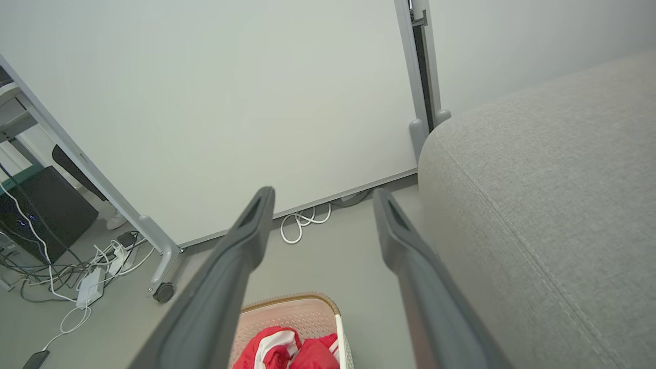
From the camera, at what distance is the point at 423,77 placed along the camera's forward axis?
66.0 cm

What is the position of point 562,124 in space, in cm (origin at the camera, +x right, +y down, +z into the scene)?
(28.7, -7.1, 29.0)

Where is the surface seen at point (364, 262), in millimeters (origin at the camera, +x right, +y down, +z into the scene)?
(104, 216, 679)

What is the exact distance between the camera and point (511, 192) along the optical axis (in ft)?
0.857

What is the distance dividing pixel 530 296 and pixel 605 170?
139 millimetres

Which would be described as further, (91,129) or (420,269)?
(91,129)

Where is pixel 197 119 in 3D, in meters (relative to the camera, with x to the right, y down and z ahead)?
(-0.353, -0.175, 0.680)

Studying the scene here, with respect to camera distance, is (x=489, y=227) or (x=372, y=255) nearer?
(x=489, y=227)

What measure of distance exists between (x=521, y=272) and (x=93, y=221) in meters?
2.509

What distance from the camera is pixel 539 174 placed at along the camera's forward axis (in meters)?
0.254

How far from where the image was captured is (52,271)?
131.4 centimetres

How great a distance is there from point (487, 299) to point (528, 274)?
69mm

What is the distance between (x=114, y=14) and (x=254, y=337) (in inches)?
30.67

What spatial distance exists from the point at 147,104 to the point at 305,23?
0.465 meters

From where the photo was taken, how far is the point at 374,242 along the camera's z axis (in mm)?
719

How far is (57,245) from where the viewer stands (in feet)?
4.712

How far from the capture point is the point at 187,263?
948 mm

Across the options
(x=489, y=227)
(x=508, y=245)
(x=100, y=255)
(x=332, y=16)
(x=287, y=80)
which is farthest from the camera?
(x=100, y=255)

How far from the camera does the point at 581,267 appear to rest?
7.11 inches

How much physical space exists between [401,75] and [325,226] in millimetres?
512

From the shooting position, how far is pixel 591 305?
0.164 meters

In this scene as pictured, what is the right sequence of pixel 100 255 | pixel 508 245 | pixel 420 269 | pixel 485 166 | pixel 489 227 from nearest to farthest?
pixel 420 269
pixel 508 245
pixel 489 227
pixel 485 166
pixel 100 255

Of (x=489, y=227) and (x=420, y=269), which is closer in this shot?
(x=420, y=269)
